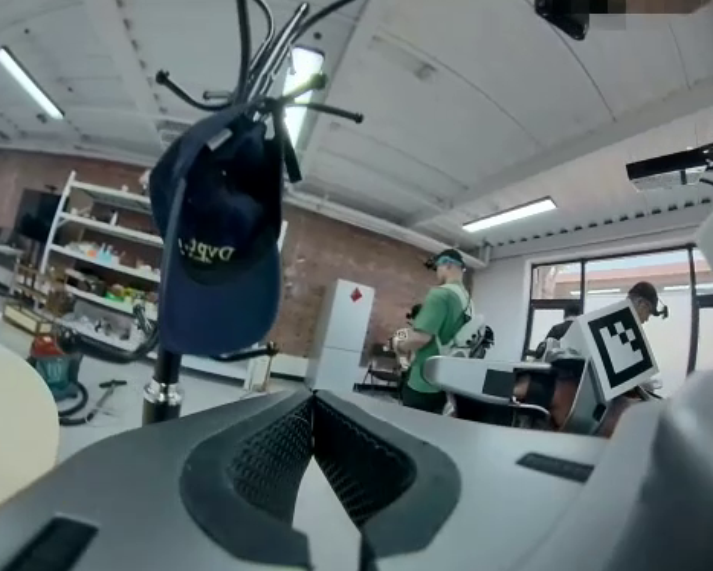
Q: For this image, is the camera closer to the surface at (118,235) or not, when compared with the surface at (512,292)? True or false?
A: True.
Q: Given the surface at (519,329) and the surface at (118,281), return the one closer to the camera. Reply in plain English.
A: From the camera's viewpoint, the closer of the surface at (519,329) and the surface at (118,281) is the surface at (118,281).
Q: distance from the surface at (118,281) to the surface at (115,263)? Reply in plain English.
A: From the surface at (118,281) to the surface at (115,263) it is 0.44 meters.
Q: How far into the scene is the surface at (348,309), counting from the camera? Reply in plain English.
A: The surface at (348,309) has a depth from the camera of 2.88 meters.
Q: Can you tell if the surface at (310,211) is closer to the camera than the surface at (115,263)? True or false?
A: False.
